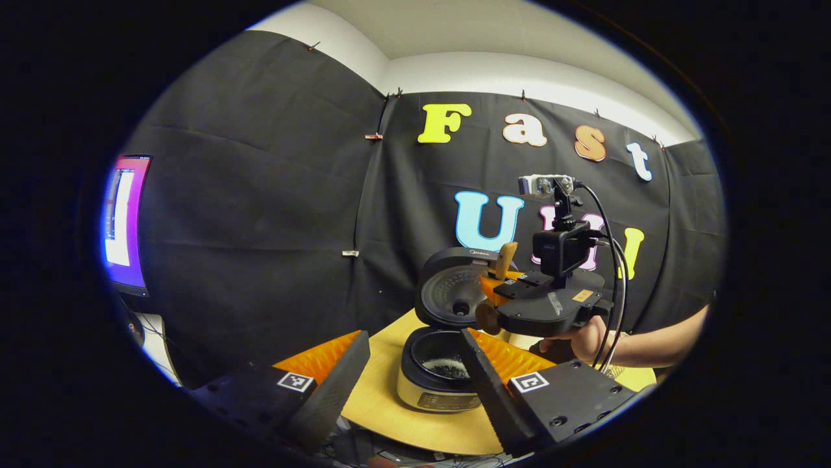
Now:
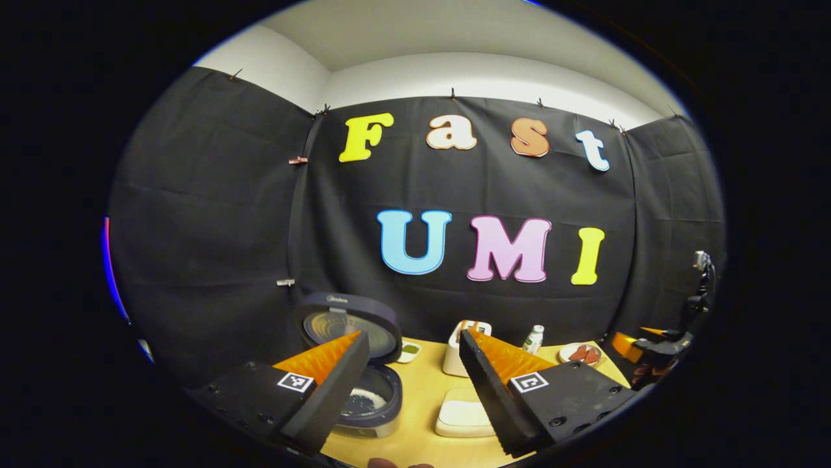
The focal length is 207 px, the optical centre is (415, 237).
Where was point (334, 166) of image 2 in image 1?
[411, 145]
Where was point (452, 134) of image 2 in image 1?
[525, 131]
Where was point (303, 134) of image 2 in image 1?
[377, 112]
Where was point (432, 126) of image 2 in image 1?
[507, 121]
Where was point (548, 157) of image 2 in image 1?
[604, 162]
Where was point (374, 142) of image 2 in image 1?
[453, 128]
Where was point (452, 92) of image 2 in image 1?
[522, 93]
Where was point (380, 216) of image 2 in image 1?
[458, 195]
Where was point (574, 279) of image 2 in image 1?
[617, 273]
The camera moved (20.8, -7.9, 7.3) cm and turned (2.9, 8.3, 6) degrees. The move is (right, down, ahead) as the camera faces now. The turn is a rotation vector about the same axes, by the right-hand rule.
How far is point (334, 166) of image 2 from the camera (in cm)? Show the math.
In image 1: (411, 145)
Lens distortion: too large to triangulate
Estimated depth ≈ 101.4 cm
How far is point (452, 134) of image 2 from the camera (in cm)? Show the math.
In image 1: (525, 131)
Lens distortion: too large to triangulate
Estimated depth ≈ 88.4 cm
